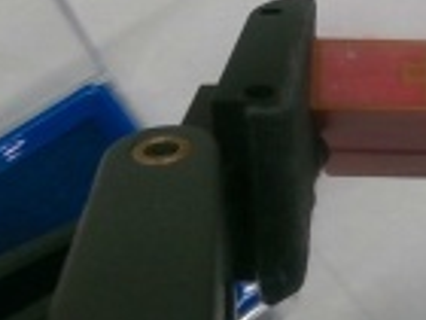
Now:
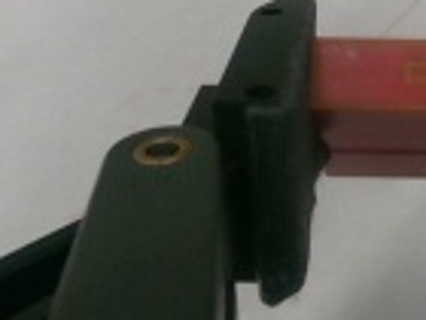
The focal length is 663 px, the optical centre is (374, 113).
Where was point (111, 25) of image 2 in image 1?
out of view
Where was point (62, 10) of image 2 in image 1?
out of view
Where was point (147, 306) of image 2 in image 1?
on the gripper
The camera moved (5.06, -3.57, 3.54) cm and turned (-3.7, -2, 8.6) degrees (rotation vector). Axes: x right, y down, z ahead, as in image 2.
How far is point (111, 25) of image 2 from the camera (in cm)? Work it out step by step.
In image 1: out of view, so can't triangulate
Estimated depth: about 20.5 cm
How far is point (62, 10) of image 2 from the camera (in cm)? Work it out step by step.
In image 1: out of view, so can't triangulate
Estimated depth: about 20.8 cm
